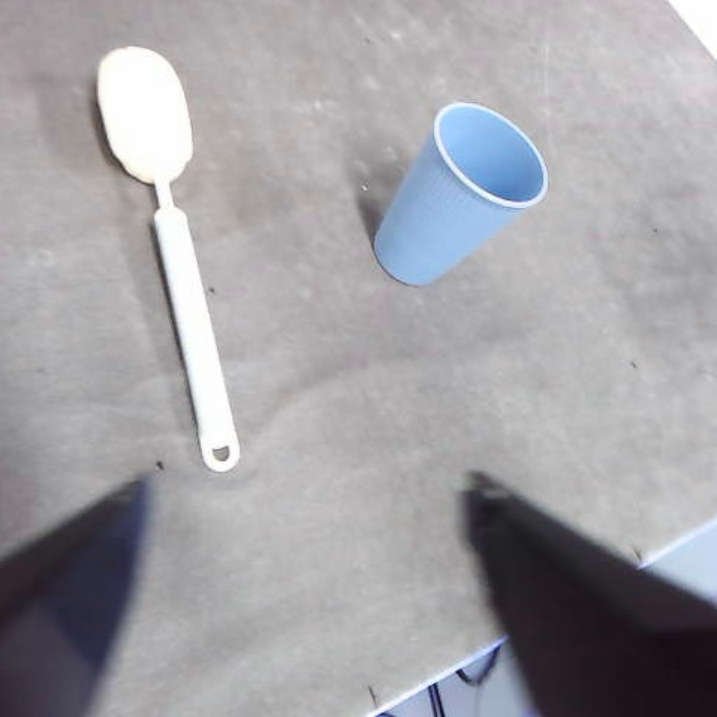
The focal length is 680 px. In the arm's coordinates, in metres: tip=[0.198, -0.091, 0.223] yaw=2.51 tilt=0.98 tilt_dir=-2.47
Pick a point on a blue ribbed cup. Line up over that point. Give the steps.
Blue ribbed cup: at (452, 216)
Spot straight below the gripper: (135, 667)
Error right in the image ≈ 0.147 m
Error up in the image ≈ 0.249 m
Image right, in the arm's axes = (cos(yaw), sin(yaw)) = (cos(2.51), sin(2.51)) = (-0.807, 0.590)
Image up, in the arm's axes = (-sin(yaw), cos(yaw)) = (-0.590, -0.807)
Move = error right × image right + error up × image up = 0.147 × (-0.807, 0.590) + 0.249 × (-0.590, -0.807) = (-0.266, -0.114) m
Target = tip + move = (0.198, -0.091) + (-0.266, -0.114) = (-0.068, -0.205) m
Distance to move = √((-0.266)² + (-0.114)²) = 0.289 m
Lined up before moving (within 0.02 m)? 0.289 ≥ 0.02, so no
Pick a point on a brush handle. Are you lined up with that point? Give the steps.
Brush handle: at (189, 306)
Spot straight below the gripper: (135, 667)
Error right in the image ≈ 0.003 m
Error up in the image ≈ 0.186 m
Image right, in the arm's axes = (cos(yaw), sin(yaw)) = (cos(2.51), sin(2.51)) = (-0.807, 0.590)
Image up, in the arm's axes = (-sin(yaw), cos(yaw)) = (-0.590, -0.807)
Move = error right × image right + error up × image up = 0.003 × (-0.807, 0.590) + 0.186 × (-0.590, -0.807) = (-0.112, -0.148) m
Target = tip + move = (0.198, -0.091) + (-0.112, -0.148) = (0.086, -0.239) m
Distance to move = √((-0.112)² + (-0.148)²) = 0.186 m
Lined up (within 0.02 m)? 0.186 ≥ 0.02, so no
